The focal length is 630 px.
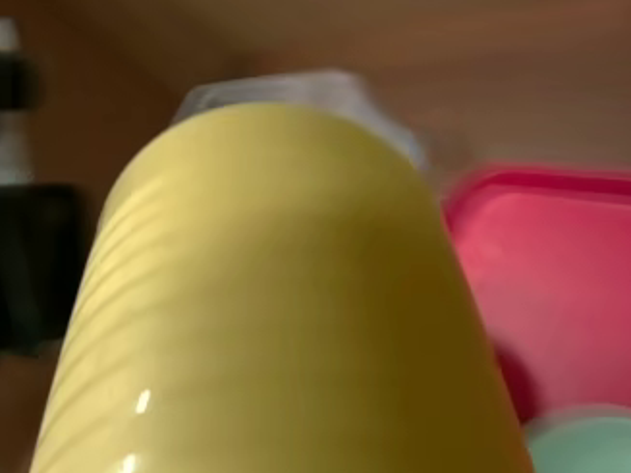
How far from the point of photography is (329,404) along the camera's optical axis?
0.062 meters

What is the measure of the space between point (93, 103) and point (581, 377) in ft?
2.705

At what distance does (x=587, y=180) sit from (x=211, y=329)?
0.395m

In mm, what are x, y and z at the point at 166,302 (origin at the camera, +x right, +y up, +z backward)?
(-18, -8, -74)

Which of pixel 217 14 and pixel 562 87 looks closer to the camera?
pixel 562 87

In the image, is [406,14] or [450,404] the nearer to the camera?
[450,404]

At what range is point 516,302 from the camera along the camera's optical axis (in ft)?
1.375

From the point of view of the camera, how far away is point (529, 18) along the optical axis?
1.760 ft

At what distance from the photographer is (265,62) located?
897 millimetres

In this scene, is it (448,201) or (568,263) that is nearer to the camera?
(568,263)

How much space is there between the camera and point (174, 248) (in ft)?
0.264

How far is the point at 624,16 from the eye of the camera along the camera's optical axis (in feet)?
1.528

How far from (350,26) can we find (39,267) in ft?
1.921

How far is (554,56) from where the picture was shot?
0.497 meters

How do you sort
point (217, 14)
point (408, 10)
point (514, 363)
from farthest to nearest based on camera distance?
point (217, 14) > point (408, 10) > point (514, 363)

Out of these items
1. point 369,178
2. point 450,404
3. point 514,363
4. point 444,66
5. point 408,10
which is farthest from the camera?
point 408,10

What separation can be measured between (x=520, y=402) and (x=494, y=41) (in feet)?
1.046

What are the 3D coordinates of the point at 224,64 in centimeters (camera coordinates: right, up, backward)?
(-14.9, 27.7, -102.0)

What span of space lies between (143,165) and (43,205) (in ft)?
0.582

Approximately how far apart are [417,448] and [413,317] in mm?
18

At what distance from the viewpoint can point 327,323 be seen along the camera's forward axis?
69 millimetres

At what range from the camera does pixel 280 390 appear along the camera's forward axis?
6.2cm

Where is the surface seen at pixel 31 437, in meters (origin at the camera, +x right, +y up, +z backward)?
(-0.448, -0.317, -0.943)
